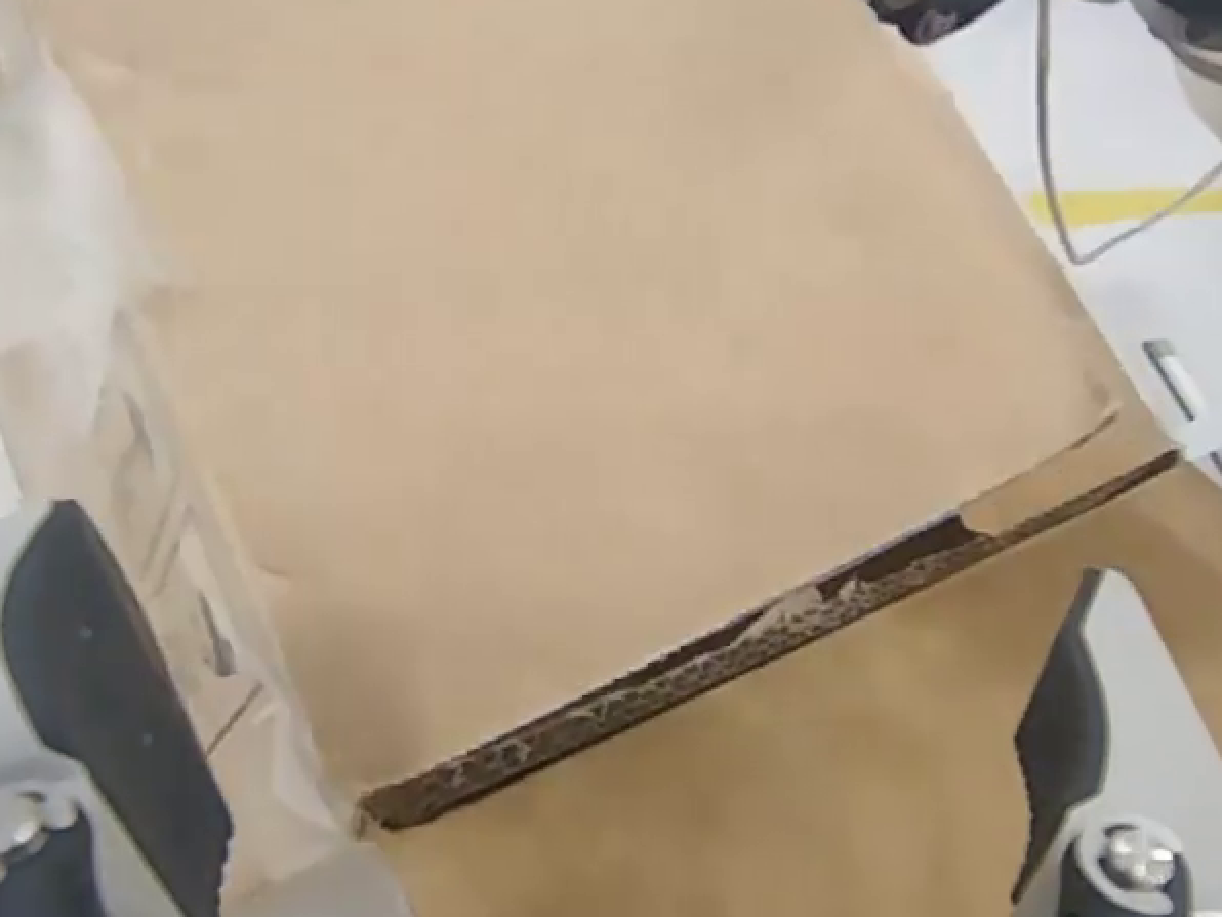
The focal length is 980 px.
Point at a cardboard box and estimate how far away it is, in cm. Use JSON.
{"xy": [689, 376], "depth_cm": 15.3}
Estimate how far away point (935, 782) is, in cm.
17.6
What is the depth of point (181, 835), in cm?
9.6
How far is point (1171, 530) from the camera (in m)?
0.279
